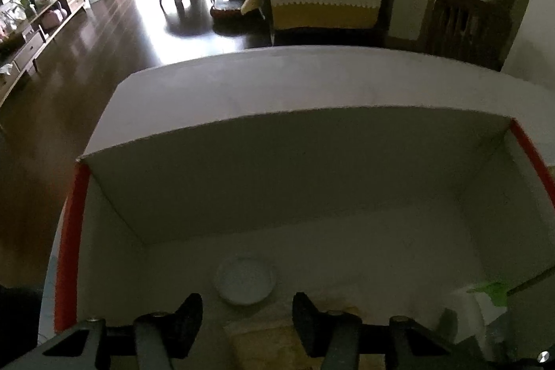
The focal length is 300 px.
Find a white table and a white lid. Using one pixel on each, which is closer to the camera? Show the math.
White table: pixel (329, 80), depth ≈ 31.9 cm
White lid: pixel (244, 280), depth ≈ 20.6 cm
Depths: 20.6 < 31.9
Closer to the camera: white lid
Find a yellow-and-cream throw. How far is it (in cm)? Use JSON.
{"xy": [323, 1], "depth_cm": 128.1}
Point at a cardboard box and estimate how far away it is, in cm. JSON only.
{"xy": [291, 170], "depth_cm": 17.7}
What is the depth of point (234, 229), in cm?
22.5
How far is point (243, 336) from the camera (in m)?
0.172
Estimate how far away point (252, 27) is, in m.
1.850
